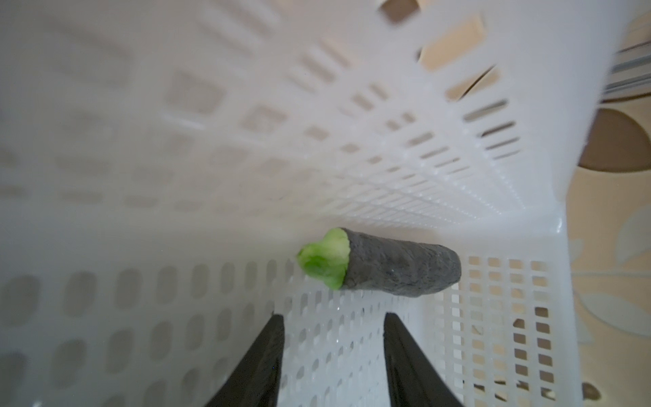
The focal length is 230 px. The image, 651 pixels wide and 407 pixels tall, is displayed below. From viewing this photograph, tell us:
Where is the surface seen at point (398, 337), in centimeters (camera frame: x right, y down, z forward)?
(2.2, 4.5, 7.8)

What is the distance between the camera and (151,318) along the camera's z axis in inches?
2.83

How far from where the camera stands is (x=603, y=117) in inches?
11.31

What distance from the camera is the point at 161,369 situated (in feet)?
0.240

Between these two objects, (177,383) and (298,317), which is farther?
(298,317)

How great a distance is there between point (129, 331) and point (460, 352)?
0.773ft

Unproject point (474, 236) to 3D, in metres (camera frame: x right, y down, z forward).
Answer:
(0.122, 0.032, 0.199)

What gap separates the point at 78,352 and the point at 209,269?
0.035 meters

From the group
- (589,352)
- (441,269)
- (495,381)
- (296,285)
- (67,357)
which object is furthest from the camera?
(589,352)

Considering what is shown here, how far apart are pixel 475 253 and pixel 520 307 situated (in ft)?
0.156

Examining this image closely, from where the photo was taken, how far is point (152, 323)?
0.237 feet

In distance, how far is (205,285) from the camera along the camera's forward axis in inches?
3.27

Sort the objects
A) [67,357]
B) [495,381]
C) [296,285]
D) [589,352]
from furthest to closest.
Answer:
1. [589,352]
2. [495,381]
3. [296,285]
4. [67,357]

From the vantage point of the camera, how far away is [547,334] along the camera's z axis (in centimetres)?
17.1

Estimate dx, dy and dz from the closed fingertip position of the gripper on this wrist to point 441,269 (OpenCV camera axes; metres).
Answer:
(0.074, -0.005, 0.060)

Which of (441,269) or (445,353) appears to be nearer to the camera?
(441,269)

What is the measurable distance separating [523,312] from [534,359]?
0.031 meters

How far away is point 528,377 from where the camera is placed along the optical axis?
0.174 metres

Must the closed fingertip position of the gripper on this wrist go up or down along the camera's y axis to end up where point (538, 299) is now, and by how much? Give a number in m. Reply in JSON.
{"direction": "down", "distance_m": 0.024}

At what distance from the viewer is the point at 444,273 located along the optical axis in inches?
6.12

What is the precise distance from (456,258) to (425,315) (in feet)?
0.234

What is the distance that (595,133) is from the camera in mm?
291

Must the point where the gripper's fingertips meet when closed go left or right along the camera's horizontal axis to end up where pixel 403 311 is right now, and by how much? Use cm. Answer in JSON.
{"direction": "right", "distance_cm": 5.8}

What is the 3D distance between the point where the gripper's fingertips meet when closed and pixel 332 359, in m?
0.049

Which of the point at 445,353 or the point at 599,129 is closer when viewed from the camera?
the point at 445,353

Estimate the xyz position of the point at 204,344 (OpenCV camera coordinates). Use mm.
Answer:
(-47, 50, 83)

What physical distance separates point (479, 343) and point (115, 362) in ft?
0.779
